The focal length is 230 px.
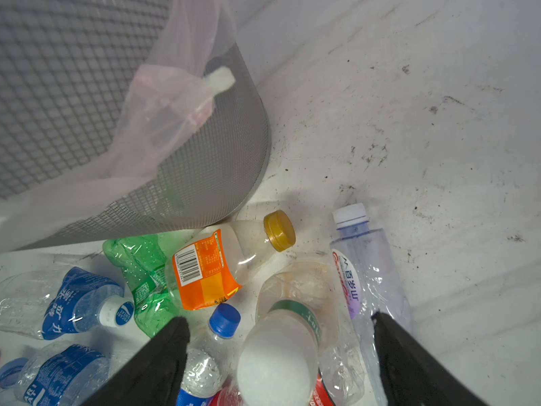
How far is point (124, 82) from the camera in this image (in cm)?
7.7

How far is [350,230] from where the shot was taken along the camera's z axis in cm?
22.1

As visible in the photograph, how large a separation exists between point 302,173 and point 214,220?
4.63 inches

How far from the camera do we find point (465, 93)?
24.0 centimetres

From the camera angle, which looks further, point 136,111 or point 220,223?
point 220,223

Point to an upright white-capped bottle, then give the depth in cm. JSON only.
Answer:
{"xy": [278, 359], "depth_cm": 11.0}

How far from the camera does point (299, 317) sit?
0.436ft

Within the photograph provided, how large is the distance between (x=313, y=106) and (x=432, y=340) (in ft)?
0.896

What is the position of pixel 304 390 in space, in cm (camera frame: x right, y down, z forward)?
(1.6, 8.1, 10.7)

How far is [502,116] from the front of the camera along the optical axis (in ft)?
0.752

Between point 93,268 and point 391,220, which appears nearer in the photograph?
point 391,220

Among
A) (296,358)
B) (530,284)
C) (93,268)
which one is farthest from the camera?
(93,268)

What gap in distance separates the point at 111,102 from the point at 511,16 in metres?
0.389

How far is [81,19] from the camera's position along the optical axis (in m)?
0.062

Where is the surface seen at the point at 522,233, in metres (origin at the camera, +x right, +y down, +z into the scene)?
(0.247, 0.028, 0.216)

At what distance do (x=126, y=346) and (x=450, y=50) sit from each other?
53.3 centimetres

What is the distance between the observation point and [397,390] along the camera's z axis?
78mm

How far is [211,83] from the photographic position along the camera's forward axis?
9.5 centimetres
